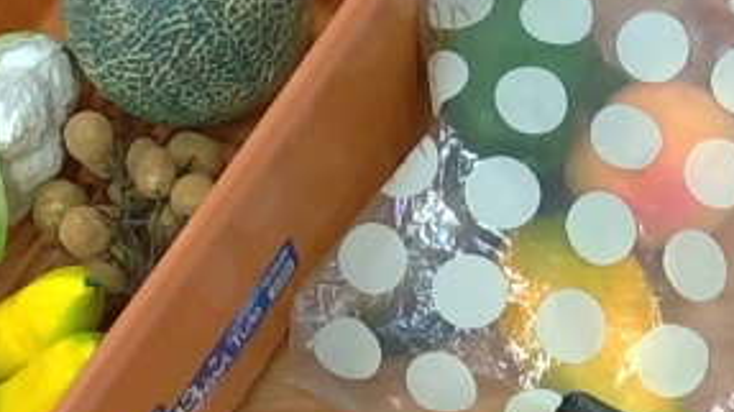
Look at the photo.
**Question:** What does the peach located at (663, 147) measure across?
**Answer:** 0.067 meters.

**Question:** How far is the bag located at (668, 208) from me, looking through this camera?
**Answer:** 0.398 meters.

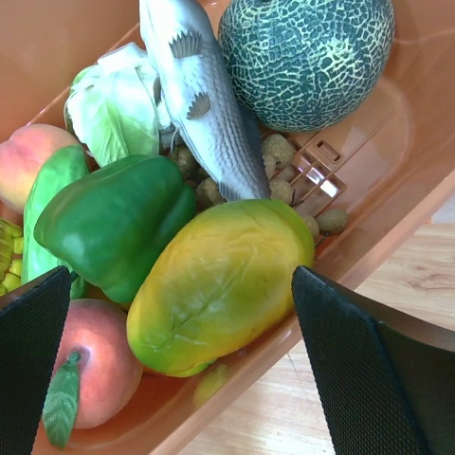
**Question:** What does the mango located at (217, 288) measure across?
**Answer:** 0.060 meters.

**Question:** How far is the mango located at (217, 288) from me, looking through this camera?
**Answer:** 0.156 meters.

